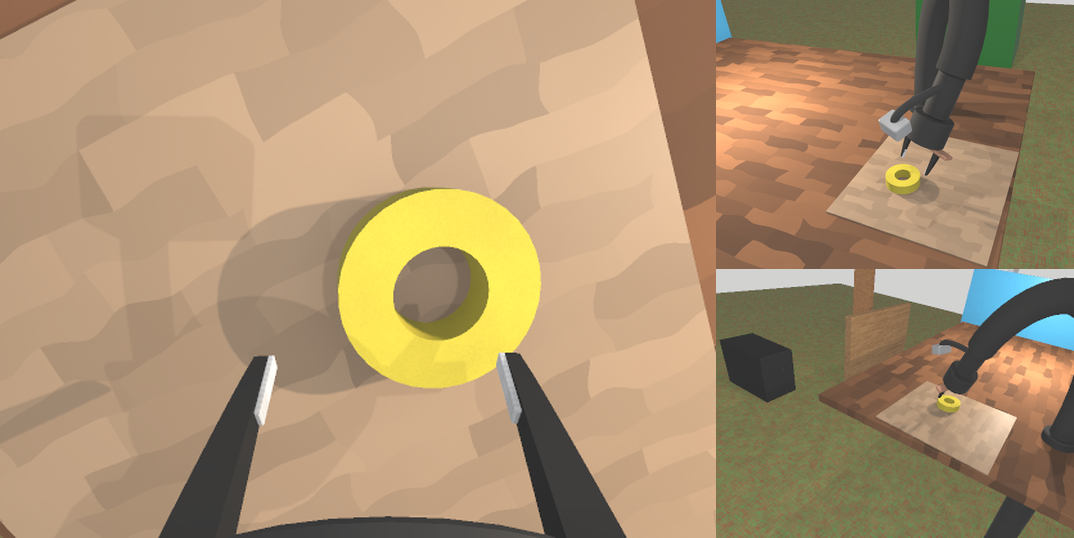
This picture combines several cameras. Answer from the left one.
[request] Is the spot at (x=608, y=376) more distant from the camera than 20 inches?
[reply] Nope.
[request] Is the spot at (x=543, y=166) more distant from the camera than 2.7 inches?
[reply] Yep.
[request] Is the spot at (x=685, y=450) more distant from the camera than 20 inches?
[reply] Nope.
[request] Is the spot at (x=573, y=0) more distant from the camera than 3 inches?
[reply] Yep.
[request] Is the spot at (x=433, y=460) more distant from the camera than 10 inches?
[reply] Nope.
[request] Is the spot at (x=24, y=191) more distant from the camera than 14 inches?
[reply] Nope.
